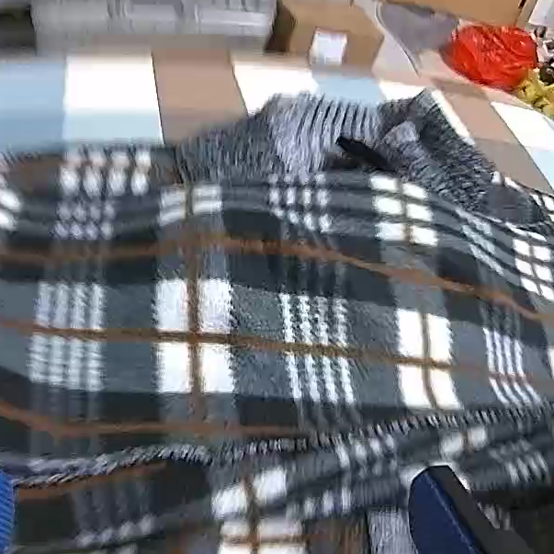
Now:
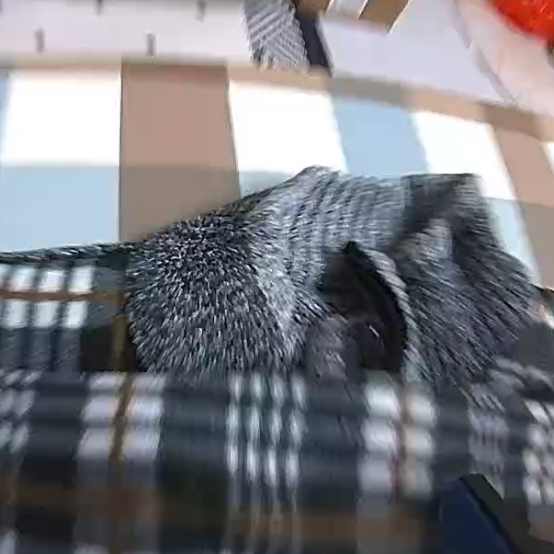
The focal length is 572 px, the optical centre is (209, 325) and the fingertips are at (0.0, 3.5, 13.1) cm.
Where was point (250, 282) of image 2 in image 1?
[271, 148]
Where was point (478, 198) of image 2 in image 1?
[433, 104]
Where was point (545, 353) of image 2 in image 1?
[512, 207]
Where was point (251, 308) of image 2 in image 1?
[275, 163]
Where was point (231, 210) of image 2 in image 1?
[248, 117]
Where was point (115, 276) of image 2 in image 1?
[168, 159]
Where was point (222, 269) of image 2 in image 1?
[249, 140]
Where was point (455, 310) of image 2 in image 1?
[431, 175]
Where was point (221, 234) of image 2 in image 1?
[245, 125]
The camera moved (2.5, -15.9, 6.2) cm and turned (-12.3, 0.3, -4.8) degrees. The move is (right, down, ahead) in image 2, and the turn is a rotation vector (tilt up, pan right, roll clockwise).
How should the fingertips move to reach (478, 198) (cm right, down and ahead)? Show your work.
In image 1: (433, 104)
Lens distortion: too large to triangulate
Depth by eye ~ 29.5 cm
Right of the camera ~ 15.3 cm
Down from the camera ~ -7.2 cm
From the fingertips = (right, down, depth) - fingertips = (15.3, -7.2, 29.5) - (0.0, 3.5, 13.1) = (15.3, -10.7, 16.4) cm
Would closing now pinch that exact spot? no
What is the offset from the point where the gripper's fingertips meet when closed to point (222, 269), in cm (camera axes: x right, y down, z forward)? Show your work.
In image 1: (249, 140)
Lens distortion: small
With the camera's turn undone = (249, 140) rotated by (12.3, -0.3, 4.8) degrees = (272, -3)
Parallax in y = -3 - 269 = -272 px
Pixels from centre = -3 - 325 = -328 px
Depth = (focal length * move down - pixels from centre * move ahead) / parallax = (572 * (-15.9) - (-328) * 6.2) / (-272) = (-9094.8 - (-2033.6)) / (-272) = -7061.2 / (-272) = 26.0 cm
Right of the camera = (x - centre x) * depth / focal length = (222 - 209) * 26.0 / 572 = 0.6 cm
Down from the camera = (y - centre y) * depth / focal length = (269 - 325) * 26.0 / 572 = -2.5 cm
From the fingertips = (right, down, depth) - fingertips = (0.6, -2.5, 26.0) - (0.0, 3.5, 13.1) = (0.6, -6.0, 12.9) cm
Would closing now pinch that exact spot? no
